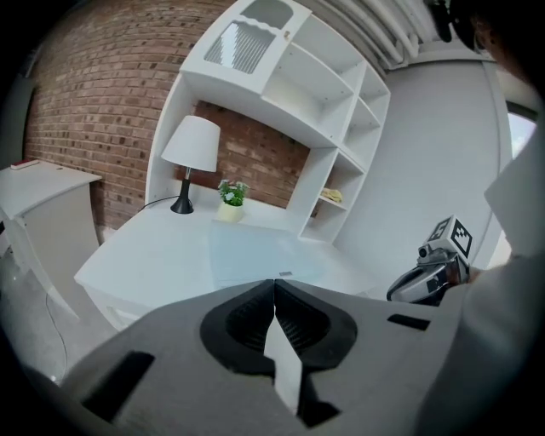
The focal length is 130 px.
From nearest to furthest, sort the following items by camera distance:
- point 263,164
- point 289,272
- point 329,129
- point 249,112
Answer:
point 289,272 < point 249,112 < point 329,129 < point 263,164

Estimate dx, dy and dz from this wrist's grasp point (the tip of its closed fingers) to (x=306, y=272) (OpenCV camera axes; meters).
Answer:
(0.092, 0.106, 0.239)

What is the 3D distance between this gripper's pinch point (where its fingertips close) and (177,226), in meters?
0.429

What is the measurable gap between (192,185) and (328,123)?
789 millimetres

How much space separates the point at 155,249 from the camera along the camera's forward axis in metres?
0.260

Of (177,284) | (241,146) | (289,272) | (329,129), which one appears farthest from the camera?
(241,146)

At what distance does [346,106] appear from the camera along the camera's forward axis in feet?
1.542

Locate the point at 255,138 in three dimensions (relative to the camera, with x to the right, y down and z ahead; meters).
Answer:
(-0.098, -0.448, 0.665)

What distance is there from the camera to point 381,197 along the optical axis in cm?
79.6

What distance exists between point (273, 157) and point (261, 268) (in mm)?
665

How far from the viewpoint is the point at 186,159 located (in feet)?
1.132

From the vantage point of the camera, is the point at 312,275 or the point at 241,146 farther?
the point at 241,146

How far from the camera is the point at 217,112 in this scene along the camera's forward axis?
1.772 feet

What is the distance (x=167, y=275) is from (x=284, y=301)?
28.1 centimetres

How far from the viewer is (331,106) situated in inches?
22.02

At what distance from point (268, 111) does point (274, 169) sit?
36.1 cm

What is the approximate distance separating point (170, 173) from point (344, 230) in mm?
1291

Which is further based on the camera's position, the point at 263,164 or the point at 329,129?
the point at 263,164

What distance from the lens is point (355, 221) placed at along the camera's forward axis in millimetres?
969

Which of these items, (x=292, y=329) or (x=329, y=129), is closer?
(x=292, y=329)

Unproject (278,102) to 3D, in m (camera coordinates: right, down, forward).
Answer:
(0.036, -0.614, 0.556)

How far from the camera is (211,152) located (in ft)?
1.317

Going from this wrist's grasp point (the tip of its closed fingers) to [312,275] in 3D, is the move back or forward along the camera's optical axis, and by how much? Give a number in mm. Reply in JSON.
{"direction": "forward", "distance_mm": 250}

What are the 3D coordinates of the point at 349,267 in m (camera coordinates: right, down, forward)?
(0.395, 0.261, 0.577)

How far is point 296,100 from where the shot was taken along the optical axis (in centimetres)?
57.4

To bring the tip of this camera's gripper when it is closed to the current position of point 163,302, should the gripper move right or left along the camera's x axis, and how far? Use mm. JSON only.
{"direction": "left", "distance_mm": 208}

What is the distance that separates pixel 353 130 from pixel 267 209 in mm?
832
